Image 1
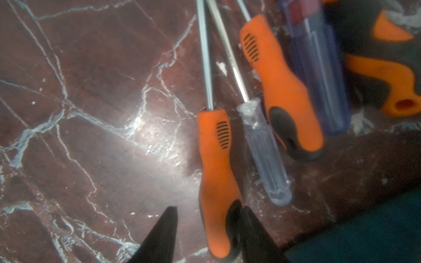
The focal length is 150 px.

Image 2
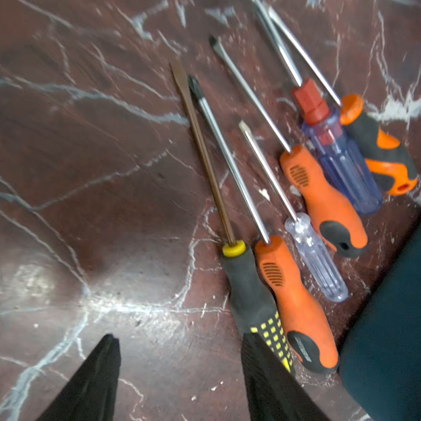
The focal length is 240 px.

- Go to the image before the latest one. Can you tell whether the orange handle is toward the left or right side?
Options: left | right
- right
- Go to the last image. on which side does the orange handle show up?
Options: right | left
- right
